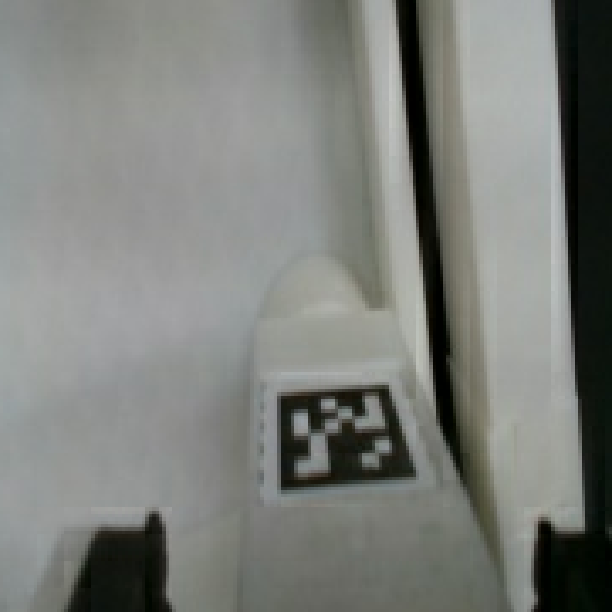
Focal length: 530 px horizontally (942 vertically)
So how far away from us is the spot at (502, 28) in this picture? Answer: That's 0.109 meters.
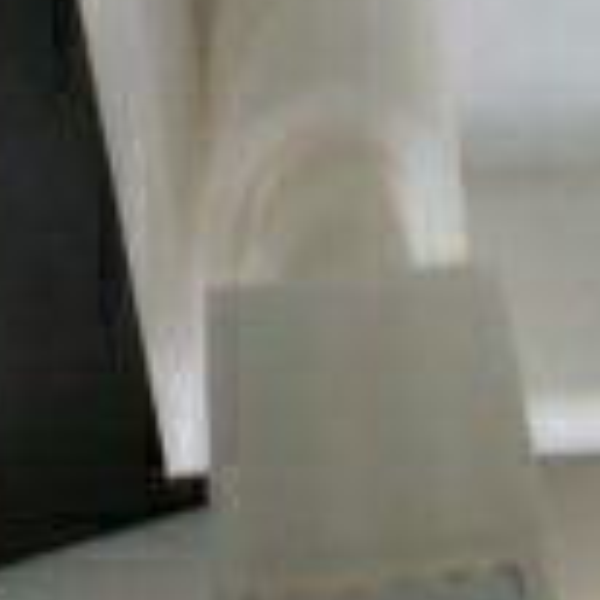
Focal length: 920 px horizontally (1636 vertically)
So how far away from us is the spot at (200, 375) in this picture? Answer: That's 0.126 meters.
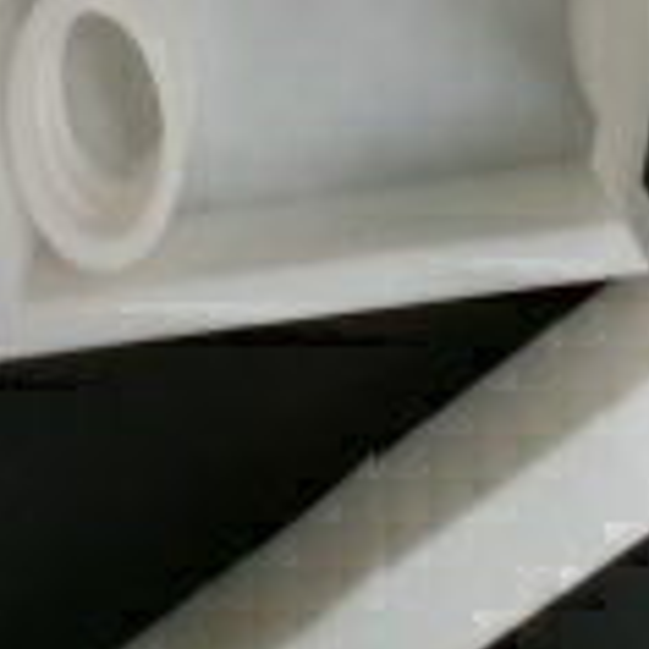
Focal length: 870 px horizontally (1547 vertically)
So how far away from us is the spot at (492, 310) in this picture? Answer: That's 0.209 meters.
